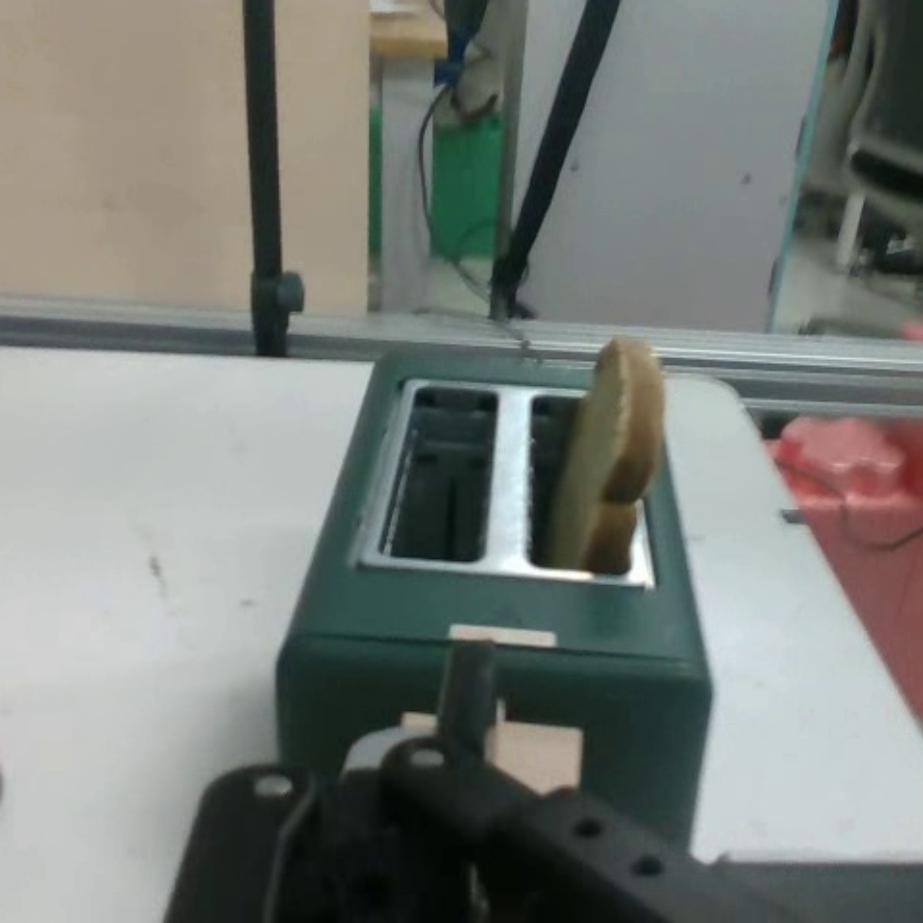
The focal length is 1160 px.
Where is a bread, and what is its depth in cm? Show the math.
Pixel: (614, 452)
Opposite edges: (582, 567), (643, 343)
Size in pixels = sqrt((643 - 582)^2 + (567 - 343)^2) = 232 px
Real size ≈ 8.1 cm
Distance from the camera = focal length * real size / size in pixels = 1160 * 8.1 / 232 = 40.5 cm
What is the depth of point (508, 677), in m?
0.328
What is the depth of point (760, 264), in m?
1.222
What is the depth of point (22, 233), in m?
0.997
